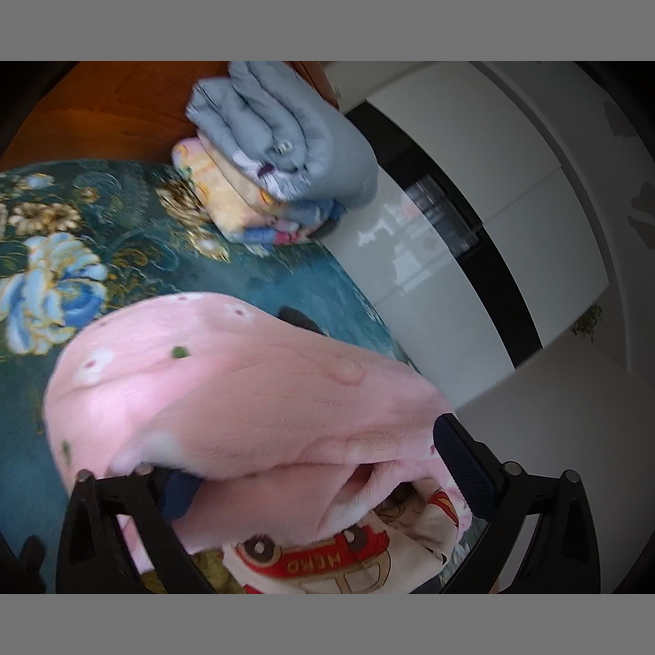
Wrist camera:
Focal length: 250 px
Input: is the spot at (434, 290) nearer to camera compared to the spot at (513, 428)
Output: yes
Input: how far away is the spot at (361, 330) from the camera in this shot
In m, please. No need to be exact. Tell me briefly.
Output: 0.9 m, roughly.
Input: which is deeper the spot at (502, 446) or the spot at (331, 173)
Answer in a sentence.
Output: The spot at (502, 446) sits farther back.
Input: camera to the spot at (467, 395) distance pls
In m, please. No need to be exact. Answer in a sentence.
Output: It's 1.6 m away.
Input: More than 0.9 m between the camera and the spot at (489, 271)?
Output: yes
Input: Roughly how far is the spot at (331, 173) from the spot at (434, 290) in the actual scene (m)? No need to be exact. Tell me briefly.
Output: About 1.2 m apart.
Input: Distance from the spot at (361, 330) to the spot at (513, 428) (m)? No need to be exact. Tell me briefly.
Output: approx 2.6 m
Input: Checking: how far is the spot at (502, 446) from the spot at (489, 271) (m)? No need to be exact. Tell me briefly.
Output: About 2.0 m, straight-line.
